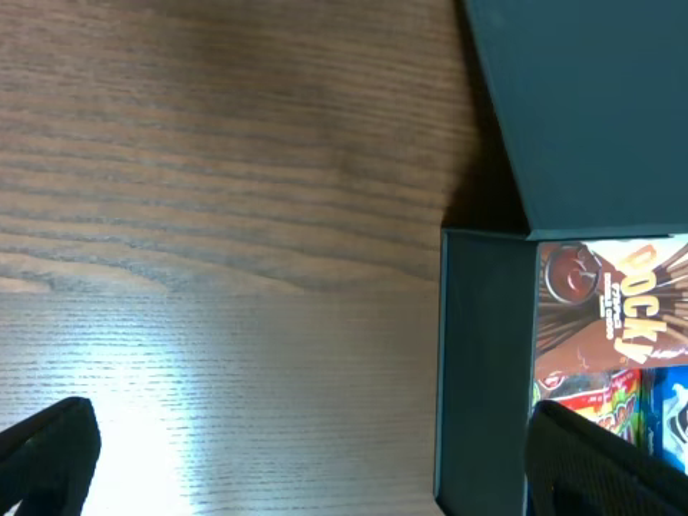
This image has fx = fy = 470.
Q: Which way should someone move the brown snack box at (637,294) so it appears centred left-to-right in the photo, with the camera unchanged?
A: left
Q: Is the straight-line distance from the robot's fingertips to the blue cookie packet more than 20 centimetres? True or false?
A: true
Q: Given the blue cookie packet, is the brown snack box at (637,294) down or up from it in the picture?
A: up
